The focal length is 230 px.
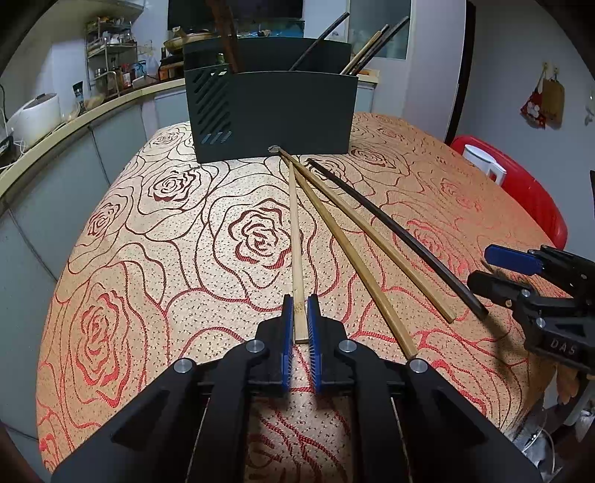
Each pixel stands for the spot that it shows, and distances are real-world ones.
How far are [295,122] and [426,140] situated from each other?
34.5cm

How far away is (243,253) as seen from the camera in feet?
0.53

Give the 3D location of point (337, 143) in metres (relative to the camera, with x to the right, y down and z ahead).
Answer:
(0.055, -0.140, 0.286)

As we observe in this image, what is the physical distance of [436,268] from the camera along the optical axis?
0.15 meters

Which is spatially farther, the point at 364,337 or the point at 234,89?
the point at 234,89

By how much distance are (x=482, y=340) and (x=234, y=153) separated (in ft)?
1.06

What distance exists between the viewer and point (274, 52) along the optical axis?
0.21 m

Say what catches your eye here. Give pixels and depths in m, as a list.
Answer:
- dark utensil holder [275,112]: 0.240 m
- pale wooden chopstick [296,238]: 0.173 m
- rose-patterned tablecloth [156,260]: 0.151 m

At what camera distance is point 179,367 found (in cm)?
6.2

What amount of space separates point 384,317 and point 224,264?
0.11 m

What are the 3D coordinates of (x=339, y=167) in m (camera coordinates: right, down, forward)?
(0.052, -0.098, 0.266)

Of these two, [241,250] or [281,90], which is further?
[281,90]

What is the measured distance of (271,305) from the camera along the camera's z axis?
13.3cm

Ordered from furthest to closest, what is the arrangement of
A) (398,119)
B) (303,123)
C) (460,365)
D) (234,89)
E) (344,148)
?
(398,119) → (344,148) → (303,123) → (234,89) → (460,365)

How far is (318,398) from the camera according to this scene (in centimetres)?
9.4

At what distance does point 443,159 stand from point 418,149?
5.1 cm

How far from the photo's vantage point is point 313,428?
0.272 feet

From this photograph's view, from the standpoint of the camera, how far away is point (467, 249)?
17.4 centimetres
